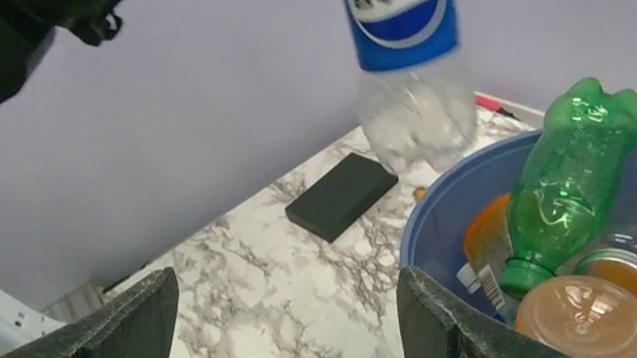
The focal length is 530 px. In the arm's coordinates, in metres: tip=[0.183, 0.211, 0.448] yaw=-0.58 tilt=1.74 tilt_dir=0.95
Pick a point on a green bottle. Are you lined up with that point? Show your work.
Green bottle: pixel (563, 195)
Going straight down, the gripper lands: below the image
Gap right in the image ≈ 0.136 m
Gap up in the image ≈ 0.156 m
Image right, in the arm's axes = (cos(yaw), sin(yaw)) = (cos(-0.58), sin(-0.58)) = (0.836, -0.548)
Image up, in the arm's axes = (-sin(yaw), cos(yaw)) = (0.548, 0.836)
Move = gap right × image right + gap up × image up = 0.136 × (0.836, -0.548) + 0.156 × (0.548, 0.836) = (0.199, 0.056) m
Goal = tip + move = (0.183, 0.211) + (0.199, 0.056) = (0.382, 0.267) m
Length of the move = √(0.199² + 0.056²) = 0.207 m
Lined up (within 0.02 m)? 0.207 ≥ 0.02, so no
